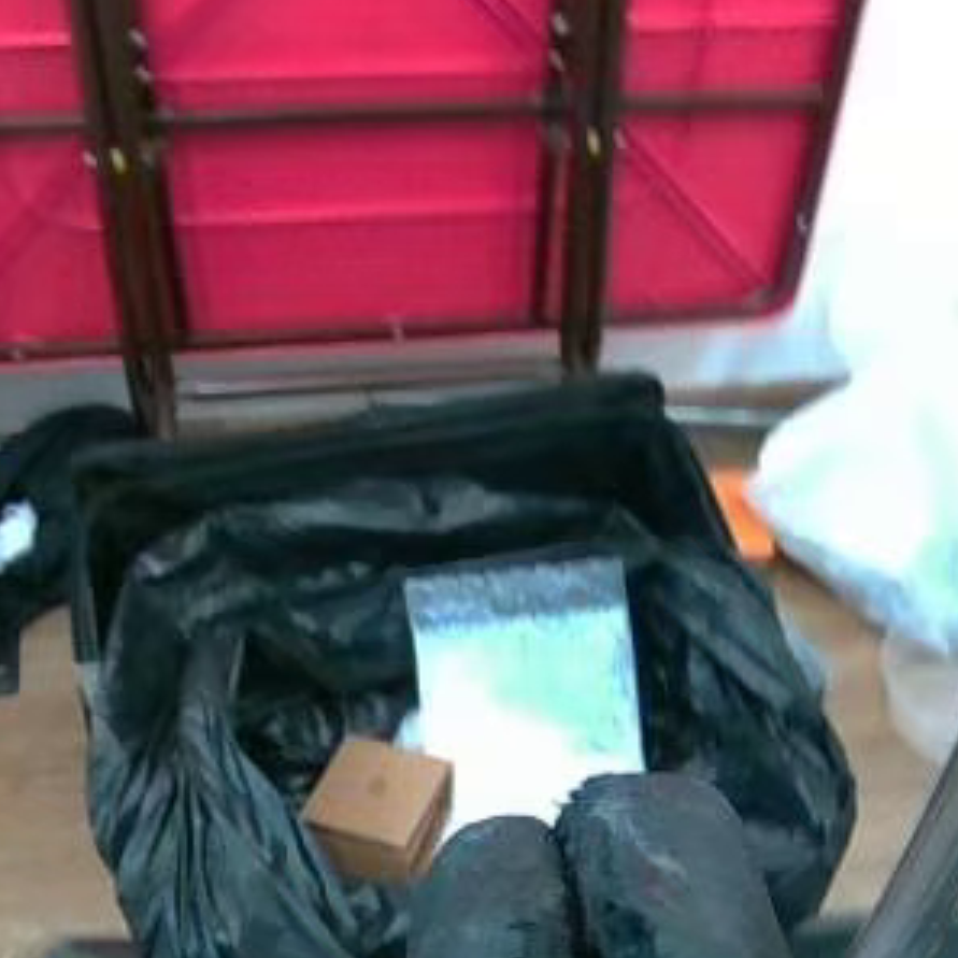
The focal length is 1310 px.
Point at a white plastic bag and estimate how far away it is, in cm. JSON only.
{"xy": [882, 485], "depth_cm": 116.7}
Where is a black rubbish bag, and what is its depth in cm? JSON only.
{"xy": [243, 640], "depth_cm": 86.9}
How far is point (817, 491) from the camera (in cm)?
118.1
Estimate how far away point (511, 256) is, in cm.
114.4
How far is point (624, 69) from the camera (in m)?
1.004
